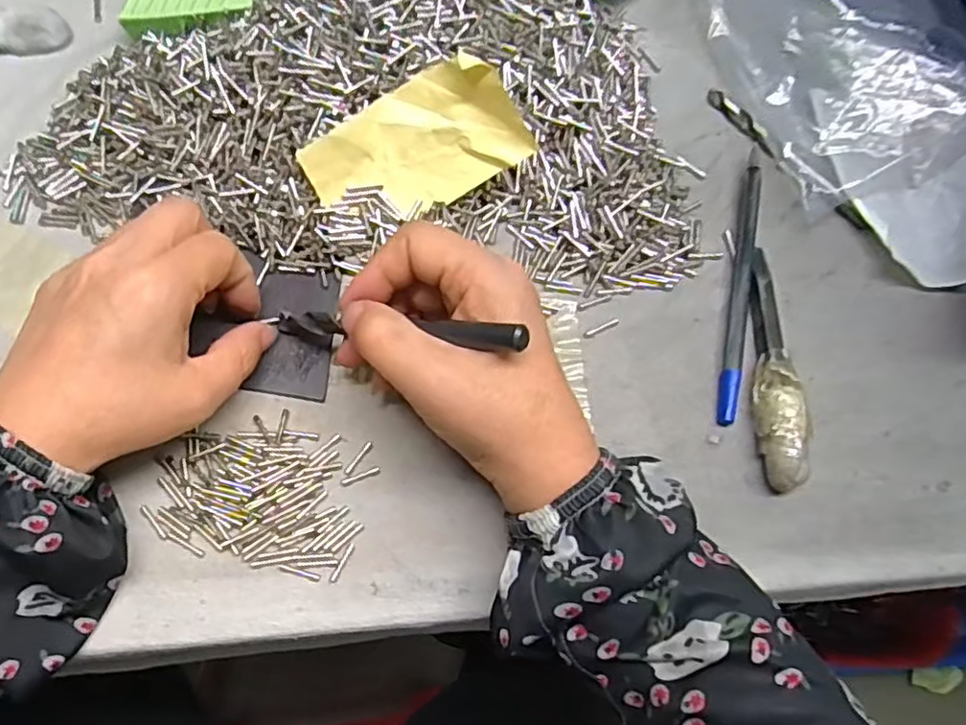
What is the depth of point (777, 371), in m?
0.28
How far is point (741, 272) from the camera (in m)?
0.30
